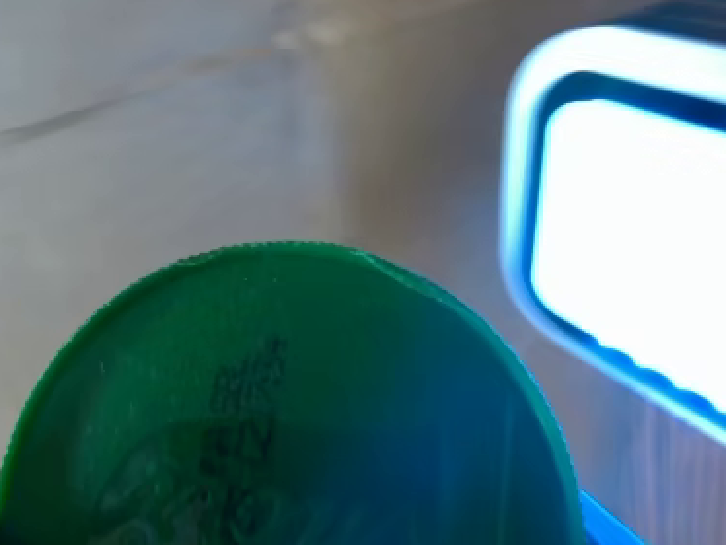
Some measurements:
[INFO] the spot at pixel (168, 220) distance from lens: 7.8in
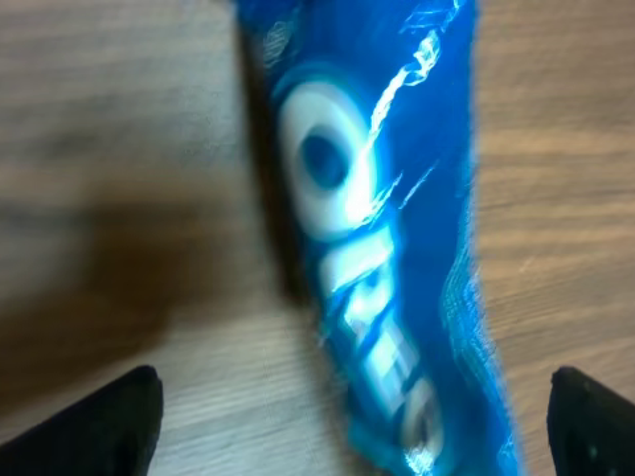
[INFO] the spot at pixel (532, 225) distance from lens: 5.7in
